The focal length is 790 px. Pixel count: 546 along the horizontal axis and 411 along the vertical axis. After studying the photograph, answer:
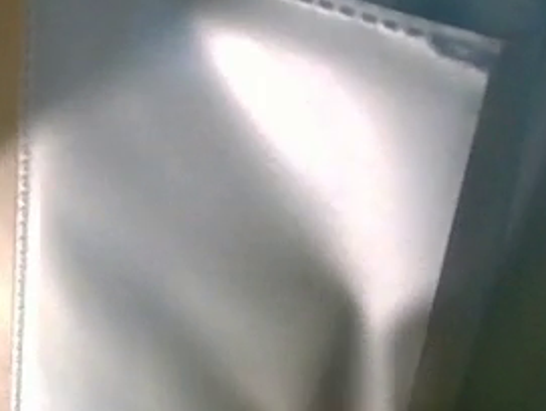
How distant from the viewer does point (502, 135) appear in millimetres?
76

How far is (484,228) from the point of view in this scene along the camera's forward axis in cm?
7.9

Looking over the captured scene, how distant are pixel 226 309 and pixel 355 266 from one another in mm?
19

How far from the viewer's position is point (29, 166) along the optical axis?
109 millimetres

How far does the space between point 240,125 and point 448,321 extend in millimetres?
31

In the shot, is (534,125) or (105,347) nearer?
(534,125)

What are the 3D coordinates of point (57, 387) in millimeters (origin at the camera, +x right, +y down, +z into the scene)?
(-33, 28, 119)

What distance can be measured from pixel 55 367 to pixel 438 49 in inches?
2.98

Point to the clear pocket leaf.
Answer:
(234,196)

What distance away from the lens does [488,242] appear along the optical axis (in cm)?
7.9

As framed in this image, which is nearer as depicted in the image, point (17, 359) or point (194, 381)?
point (194, 381)

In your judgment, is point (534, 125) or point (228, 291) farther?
point (228, 291)

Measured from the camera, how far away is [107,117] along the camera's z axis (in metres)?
0.098

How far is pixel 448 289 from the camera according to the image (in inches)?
3.25

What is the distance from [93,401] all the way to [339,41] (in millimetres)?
66

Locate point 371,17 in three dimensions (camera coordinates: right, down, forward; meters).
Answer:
(0.010, -0.019, 0.078)

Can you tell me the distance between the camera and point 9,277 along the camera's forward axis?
119 mm

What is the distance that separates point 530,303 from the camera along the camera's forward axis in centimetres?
8.0
